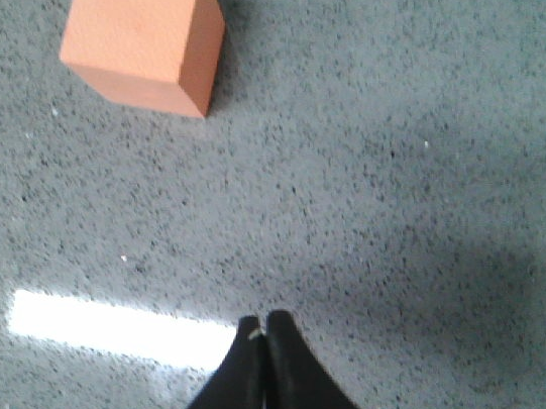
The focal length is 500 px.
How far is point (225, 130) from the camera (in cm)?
29.3
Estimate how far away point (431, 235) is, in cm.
27.7
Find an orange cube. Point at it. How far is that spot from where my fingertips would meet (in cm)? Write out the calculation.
Where the fingertips would meet: pixel (275, 352), depth ≈ 11.7 cm
Orange cube: pixel (143, 43), depth ≈ 23.7 cm
Ahead = object depth − fingertip depth = 23.7 − 11.7 = 12.0 cm
Right of the fingertips ≈ -6.0 cm
Down from the fingertips ≈ -11.4 cm
Distance = √(ahead² + right² + down²) = √(12.0² + (-6.0)² + (-11.4)²) = 17.6 cm
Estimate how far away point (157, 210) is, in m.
0.292
